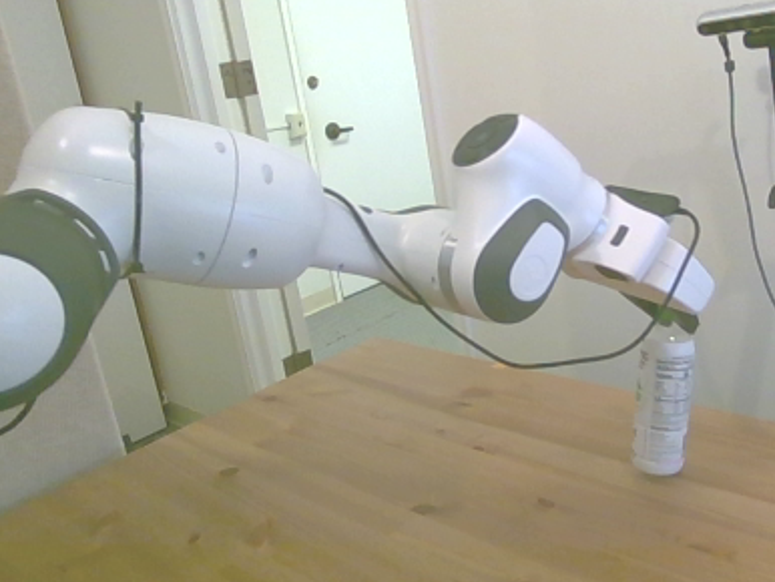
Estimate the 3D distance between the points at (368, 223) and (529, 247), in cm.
14.9
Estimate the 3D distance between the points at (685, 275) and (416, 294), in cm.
24.6
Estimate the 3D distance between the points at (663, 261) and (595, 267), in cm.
6.1
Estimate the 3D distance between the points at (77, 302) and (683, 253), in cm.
49.8
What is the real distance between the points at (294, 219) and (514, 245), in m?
0.194
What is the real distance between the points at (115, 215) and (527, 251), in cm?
31.6
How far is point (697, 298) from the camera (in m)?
0.732
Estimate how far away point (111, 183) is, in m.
0.457
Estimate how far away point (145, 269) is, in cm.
49.2
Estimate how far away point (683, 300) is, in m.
0.724
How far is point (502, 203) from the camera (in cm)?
66.3
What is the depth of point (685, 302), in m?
0.726
